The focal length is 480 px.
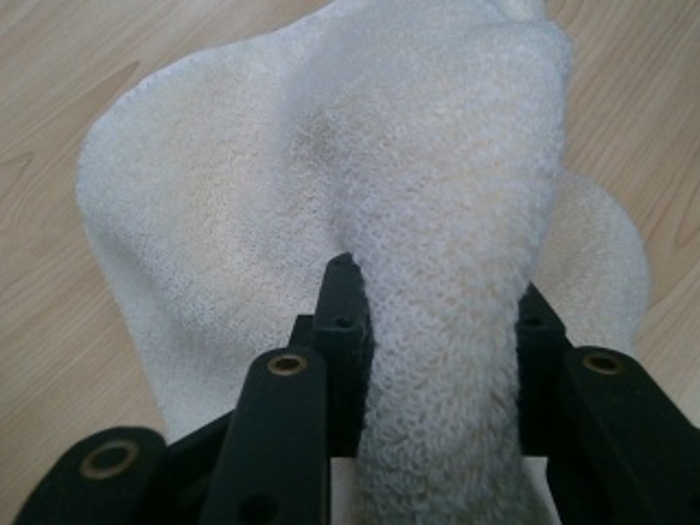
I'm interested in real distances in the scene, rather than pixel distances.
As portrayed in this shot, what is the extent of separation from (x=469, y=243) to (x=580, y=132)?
0.188 m

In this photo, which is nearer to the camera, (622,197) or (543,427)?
(543,427)

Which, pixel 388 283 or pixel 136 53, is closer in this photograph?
pixel 388 283

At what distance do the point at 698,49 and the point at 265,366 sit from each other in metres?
0.299

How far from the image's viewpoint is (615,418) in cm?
5.9

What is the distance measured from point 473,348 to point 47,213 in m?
0.227

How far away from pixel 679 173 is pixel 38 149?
318 mm

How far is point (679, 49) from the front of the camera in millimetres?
249

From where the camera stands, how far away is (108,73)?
25.6 cm

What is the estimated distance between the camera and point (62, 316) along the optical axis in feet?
0.701

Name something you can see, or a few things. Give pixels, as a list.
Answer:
- towel (432, 219)

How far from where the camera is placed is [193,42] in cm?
26.0

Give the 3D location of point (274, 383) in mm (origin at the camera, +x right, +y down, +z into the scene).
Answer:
(-11, 18, 69)

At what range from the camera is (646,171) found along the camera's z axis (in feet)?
0.742

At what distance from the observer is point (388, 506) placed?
7.6 cm

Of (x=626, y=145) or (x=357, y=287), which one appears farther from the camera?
(x=626, y=145)

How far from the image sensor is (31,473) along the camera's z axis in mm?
193

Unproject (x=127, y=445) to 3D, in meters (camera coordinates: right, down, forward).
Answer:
(-0.027, 0.023, 0.060)
